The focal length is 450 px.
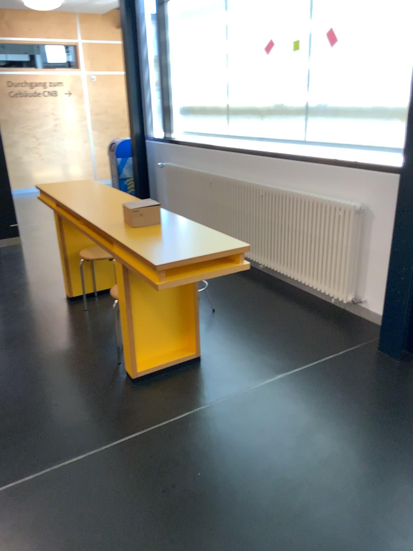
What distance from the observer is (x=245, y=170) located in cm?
427

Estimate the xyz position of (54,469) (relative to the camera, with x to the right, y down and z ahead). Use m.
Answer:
(-0.69, 0.90, 2.05)

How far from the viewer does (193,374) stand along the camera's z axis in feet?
9.00

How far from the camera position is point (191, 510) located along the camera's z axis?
72.0 inches

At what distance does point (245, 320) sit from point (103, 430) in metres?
1.43

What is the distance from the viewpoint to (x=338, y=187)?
3338 mm

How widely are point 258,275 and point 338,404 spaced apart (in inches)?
74.8

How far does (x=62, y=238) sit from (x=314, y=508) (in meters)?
2.79

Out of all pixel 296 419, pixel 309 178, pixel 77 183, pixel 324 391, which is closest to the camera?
pixel 296 419

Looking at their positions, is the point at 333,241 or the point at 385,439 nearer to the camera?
the point at 385,439

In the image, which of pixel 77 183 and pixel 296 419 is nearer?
pixel 296 419

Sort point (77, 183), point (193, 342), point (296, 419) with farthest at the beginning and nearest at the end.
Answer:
1. point (77, 183)
2. point (193, 342)
3. point (296, 419)

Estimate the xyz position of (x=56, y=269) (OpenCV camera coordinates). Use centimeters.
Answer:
(-147, 0, 445)

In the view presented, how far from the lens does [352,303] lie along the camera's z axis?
3387mm

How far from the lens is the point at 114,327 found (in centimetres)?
334

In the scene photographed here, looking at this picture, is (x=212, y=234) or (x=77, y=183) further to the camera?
(x=77, y=183)

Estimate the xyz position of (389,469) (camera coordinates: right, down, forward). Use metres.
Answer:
(0.82, 0.89, 2.01)

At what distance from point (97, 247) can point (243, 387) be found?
1.78 meters

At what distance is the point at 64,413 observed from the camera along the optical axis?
242 centimetres

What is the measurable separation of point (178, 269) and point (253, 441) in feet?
2.99

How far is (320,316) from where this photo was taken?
340 cm

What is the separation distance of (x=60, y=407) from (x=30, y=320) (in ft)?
3.90

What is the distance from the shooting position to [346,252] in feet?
10.7
